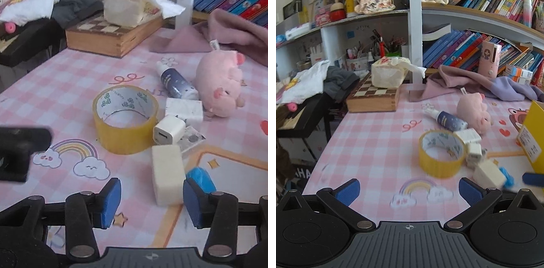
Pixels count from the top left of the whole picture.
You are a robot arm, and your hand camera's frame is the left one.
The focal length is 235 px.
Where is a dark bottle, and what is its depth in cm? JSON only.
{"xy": [177, 83], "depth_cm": 34.2}
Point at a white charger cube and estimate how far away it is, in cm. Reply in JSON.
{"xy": [169, 133], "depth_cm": 25.7}
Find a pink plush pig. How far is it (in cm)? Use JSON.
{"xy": [222, 84], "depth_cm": 31.0}
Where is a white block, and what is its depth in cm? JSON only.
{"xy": [167, 176], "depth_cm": 21.7}
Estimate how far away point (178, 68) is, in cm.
43.4
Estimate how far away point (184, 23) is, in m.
0.565
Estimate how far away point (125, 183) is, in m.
0.254
